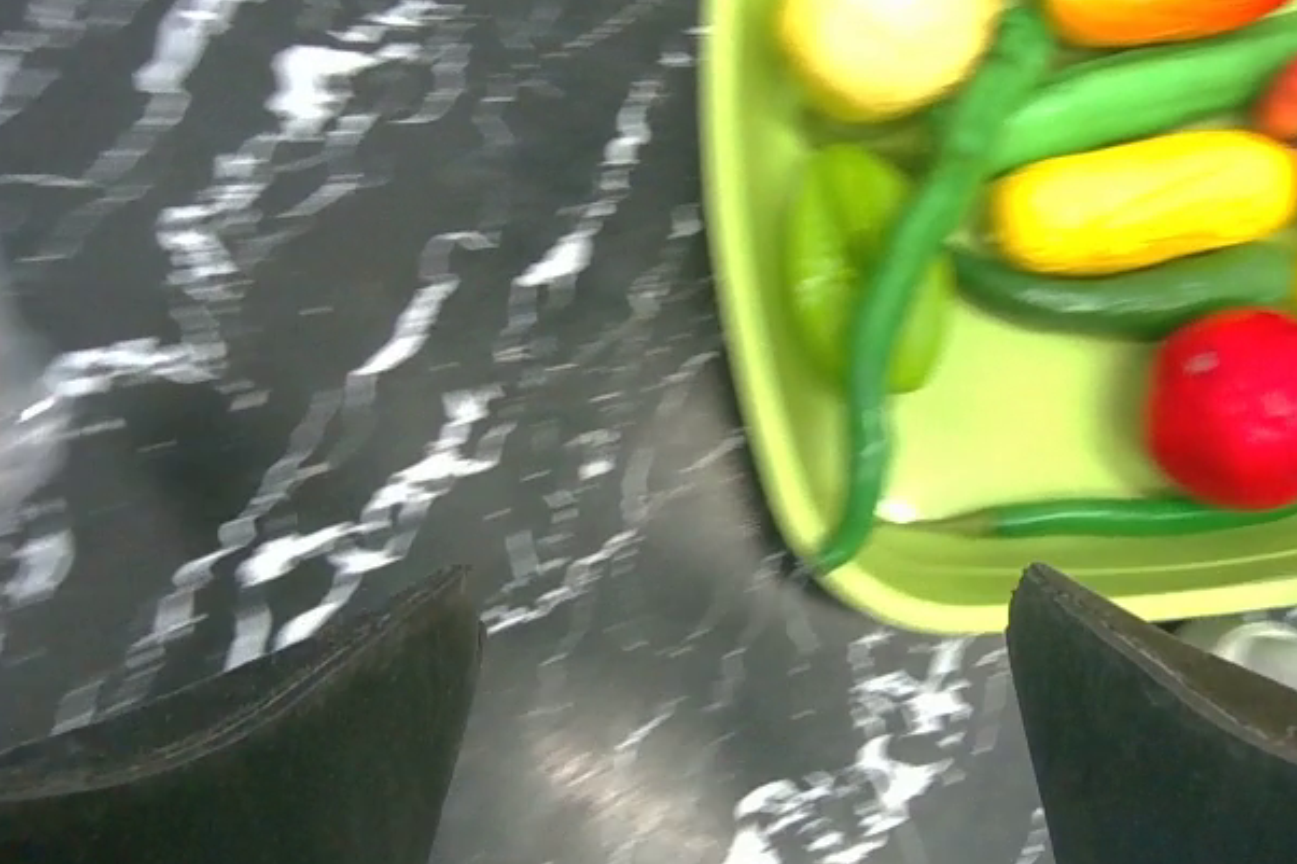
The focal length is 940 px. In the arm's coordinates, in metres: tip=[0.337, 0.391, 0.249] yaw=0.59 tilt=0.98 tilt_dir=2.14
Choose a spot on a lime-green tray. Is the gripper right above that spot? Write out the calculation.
Lime-green tray: at (1015, 429)
Where the gripper would land: (729, 572)
Error right in the picture ≈ 0.117 m
Error up in the picture ≈ 0.056 m
Picture right, in the arm's axes = (cos(yaw), sin(yaw)) = (cos(0.59), sin(0.59)) = (0.831, 0.556)
Picture up, in the arm's axes = (-sin(yaw), cos(yaw)) = (-0.556, 0.831)
Move = error right * picture right + error up * picture up = 0.117 * (0.831, 0.556) + 0.056 * (-0.556, 0.831) = (0.066, 0.112) m
New position = tip + move = (0.337, 0.391) + (0.066, 0.112) = (0.403, 0.503) m
Length of the move = sqrt(0.066^2 + 0.112^2) = 0.130 m
Lined up (within 0.02 m)? 0.130 >= 0.02, so no
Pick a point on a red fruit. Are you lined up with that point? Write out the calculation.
Red fruit: at (1250, 408)
Where the gripper would land: (729, 572)
Error right in the picture ≈ 0.178 m
Error up in the picture ≈ 0.054 m
Picture right, in the arm's axes = (cos(yaw), sin(yaw)) = (cos(0.59), sin(0.59)) = (0.831, 0.556)
Picture up, in the arm's axes = (-sin(yaw), cos(yaw)) = (-0.556, 0.831)
Move = error right * picture right + error up * picture up = 0.178 * (0.831, 0.556) + 0.054 * (-0.556, 0.831) = (0.118, 0.144) m
New position = tip + move = (0.337, 0.391) + (0.118, 0.144) = (0.455, 0.535) m
Length of the move = sqrt(0.118^2 + 0.144^2) = 0.186 m
Lined up (within 0.02 m)? 0.186 >= 0.02, so no
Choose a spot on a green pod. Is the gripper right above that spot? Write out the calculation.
Green pod: at (1142, 302)
Where the gripper would land: (729, 572)
Error right in the picture ≈ 0.161 m
Error up in the picture ≈ 0.102 m
Picture right, in the arm's axes = (cos(yaw), sin(yaw)) = (cos(0.59), sin(0.59)) = (0.831, 0.556)
Picture up, in the arm's axes = (-sin(yaw), cos(yaw)) = (-0.556, 0.831)
Move = error right * picture right + error up * picture up = 0.161 * (0.831, 0.556) + 0.102 * (-0.556, 0.831) = (0.077, 0.174) m
New position = tip + move = (0.337, 0.391) + (0.077, 0.174) = (0.414, 0.565) m
Length of the move = sqrt(0.077^2 + 0.174^2) = 0.190 m
Lined up (within 0.02 m)? 0.190 >= 0.02, so no
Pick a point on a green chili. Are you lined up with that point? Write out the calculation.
Green chili: at (1009, 74)
Where the gripper would land: (729, 572)
Error right in the picture ≈ 0.105 m
Error up in the picture ≈ 0.182 m
Picture right, in the arm's axes = (cos(yaw), sin(yaw)) = (cos(0.59), sin(0.59)) = (0.831, 0.556)
Picture up, in the arm's axes = (-sin(yaw), cos(yaw)) = (-0.556, 0.831)
Move = error right * picture right + error up * picture up = 0.105 * (0.831, 0.556) + 0.182 * (-0.556, 0.831) = (-0.014, 0.210) m
New position = tip + move = (0.337, 0.391) + (-0.014, 0.210) = (0.323, 0.601) m
Length of the move = sqrt((-0.014)^2 + 0.210^2) = 0.210 m
Lined up (within 0.02 m)? 0.210 >= 0.02, so no
